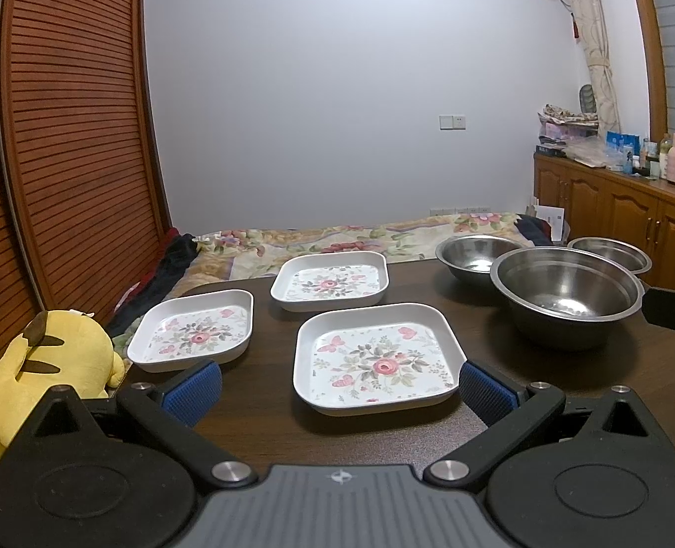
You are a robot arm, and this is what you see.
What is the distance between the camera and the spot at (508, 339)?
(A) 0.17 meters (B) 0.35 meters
B
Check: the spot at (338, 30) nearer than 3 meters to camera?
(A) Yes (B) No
A
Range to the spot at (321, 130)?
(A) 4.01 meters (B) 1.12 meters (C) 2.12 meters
C
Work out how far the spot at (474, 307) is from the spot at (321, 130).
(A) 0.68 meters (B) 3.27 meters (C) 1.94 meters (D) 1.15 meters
C
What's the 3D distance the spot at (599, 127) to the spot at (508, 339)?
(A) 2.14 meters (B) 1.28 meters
A
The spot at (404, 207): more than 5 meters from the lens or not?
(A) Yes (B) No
B
